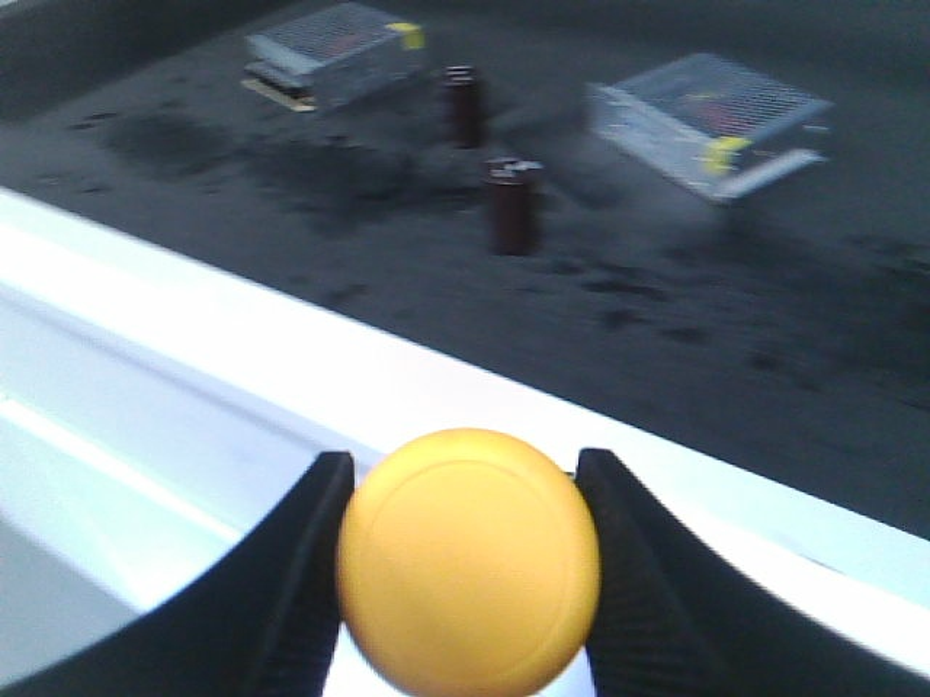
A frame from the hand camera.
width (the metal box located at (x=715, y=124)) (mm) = 140
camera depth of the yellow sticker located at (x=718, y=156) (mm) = 446
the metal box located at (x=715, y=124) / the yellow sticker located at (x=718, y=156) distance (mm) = 32
